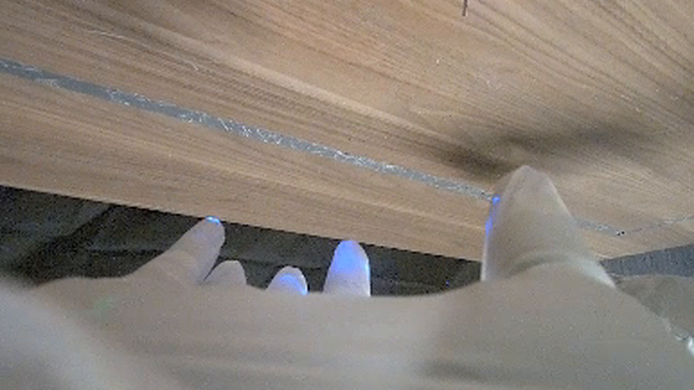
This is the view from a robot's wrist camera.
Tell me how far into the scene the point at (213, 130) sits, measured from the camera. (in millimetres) 369 millimetres
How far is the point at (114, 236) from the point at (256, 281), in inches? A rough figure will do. 9 inches
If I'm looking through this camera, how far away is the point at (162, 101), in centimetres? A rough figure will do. 32 centimetres
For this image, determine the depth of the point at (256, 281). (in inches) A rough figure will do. 24 inches
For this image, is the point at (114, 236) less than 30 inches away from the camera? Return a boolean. True
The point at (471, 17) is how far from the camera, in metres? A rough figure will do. 0.27 metres
